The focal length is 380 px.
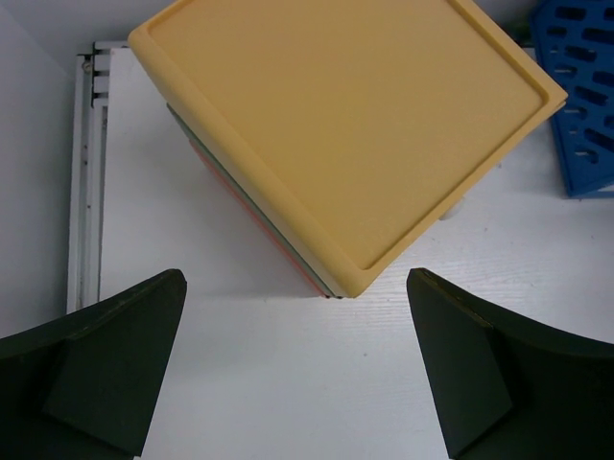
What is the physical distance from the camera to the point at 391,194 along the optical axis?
0.683 feet

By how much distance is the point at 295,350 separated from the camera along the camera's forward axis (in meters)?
0.404

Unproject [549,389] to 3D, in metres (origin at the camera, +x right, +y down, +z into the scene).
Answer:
(0.041, 0.026, 0.063)

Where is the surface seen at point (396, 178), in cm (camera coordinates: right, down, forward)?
(4.9, -3.2, 21.0)

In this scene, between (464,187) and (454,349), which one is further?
(464,187)

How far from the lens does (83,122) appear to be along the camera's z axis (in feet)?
1.548

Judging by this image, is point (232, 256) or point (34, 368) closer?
point (34, 368)

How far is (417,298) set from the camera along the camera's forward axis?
0.139m

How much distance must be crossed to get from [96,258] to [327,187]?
339 mm

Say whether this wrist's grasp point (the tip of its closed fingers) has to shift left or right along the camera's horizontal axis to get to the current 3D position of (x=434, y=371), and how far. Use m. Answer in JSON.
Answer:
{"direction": "right", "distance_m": 0.047}

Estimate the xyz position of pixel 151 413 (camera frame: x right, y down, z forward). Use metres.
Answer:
(-0.051, 0.058, 0.120)

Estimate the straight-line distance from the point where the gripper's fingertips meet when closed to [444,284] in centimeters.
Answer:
5.7

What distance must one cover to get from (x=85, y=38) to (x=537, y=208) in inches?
23.67

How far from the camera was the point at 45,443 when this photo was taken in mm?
74

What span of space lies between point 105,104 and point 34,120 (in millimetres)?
90

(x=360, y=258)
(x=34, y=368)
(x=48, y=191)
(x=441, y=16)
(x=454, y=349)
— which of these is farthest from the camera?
(x=48, y=191)

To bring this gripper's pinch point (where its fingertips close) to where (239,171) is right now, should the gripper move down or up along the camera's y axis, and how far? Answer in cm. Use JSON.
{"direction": "up", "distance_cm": 5.2}

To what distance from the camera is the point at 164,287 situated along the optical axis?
130mm

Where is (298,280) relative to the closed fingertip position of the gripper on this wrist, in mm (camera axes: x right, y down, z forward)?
(-6, 34, 267)

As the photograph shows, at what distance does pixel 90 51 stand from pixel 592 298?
2.300 ft

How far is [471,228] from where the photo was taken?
1.435 ft

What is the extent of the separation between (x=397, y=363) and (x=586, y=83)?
373 millimetres

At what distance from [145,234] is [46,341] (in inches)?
14.25

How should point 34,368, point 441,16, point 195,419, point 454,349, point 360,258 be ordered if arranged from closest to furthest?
point 34,368
point 454,349
point 360,258
point 441,16
point 195,419

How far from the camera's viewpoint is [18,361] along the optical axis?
2.60 inches

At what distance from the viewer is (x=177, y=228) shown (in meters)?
0.419

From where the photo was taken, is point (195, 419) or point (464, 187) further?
point (195, 419)
